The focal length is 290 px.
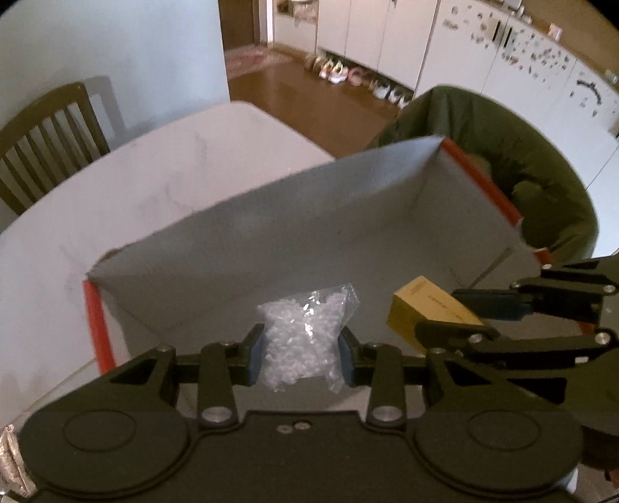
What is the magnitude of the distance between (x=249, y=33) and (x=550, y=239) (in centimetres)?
296.5

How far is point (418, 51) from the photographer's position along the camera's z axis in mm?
1295

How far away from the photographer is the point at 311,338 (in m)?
0.137

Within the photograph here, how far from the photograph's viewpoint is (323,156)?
33.2 cm

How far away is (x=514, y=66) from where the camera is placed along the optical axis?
2.952 feet

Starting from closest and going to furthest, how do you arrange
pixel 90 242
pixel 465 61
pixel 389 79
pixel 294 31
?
pixel 90 242 < pixel 465 61 < pixel 389 79 < pixel 294 31

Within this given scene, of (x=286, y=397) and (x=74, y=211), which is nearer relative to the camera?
(x=286, y=397)

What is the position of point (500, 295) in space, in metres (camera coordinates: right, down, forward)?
(0.106, 0.016, 0.130)

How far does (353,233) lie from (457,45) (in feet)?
5.399

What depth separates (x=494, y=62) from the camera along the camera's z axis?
0.977m

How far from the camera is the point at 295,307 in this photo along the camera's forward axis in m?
0.146

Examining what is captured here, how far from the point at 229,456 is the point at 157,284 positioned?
0.151 m

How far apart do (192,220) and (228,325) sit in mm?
106

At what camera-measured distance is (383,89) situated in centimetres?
168.6

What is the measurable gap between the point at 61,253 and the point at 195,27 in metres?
0.959

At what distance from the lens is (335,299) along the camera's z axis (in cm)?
14.7

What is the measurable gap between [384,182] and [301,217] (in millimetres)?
73

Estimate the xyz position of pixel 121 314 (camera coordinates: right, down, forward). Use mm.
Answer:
(-115, 32, 154)

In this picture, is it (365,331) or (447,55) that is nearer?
(365,331)

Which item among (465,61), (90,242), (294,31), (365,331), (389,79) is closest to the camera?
(365,331)

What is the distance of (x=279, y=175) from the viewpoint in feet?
1.022

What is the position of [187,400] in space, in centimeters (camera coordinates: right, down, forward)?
(-9.0, 10.5, 19.2)

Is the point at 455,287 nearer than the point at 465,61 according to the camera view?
Yes
